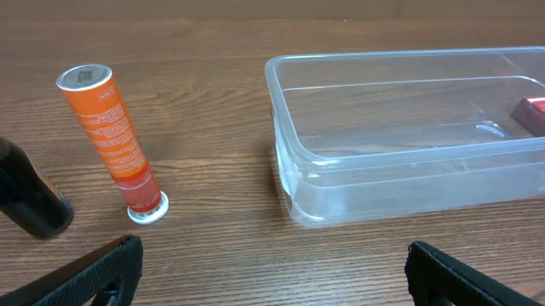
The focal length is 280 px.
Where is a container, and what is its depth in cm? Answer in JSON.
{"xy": [404, 143], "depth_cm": 32.4}
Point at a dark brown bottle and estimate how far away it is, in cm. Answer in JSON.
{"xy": [35, 206], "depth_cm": 20.2}
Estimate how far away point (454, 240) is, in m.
0.242
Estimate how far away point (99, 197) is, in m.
0.253
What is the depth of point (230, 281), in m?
0.209
